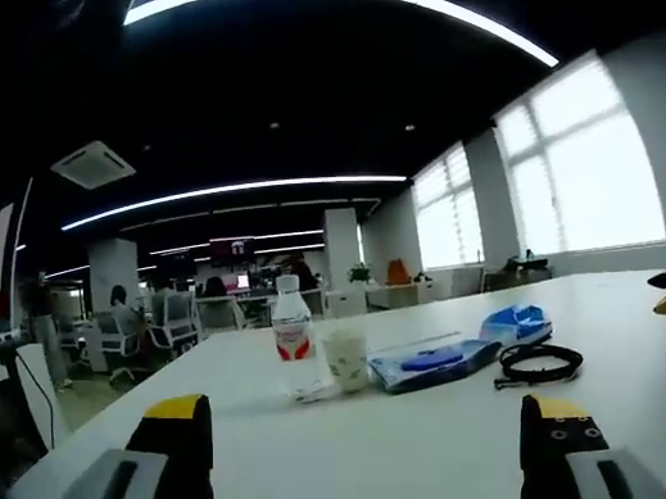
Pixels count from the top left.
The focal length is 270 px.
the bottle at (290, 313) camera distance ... 349 mm
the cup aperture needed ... 54 mm
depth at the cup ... 363 mm
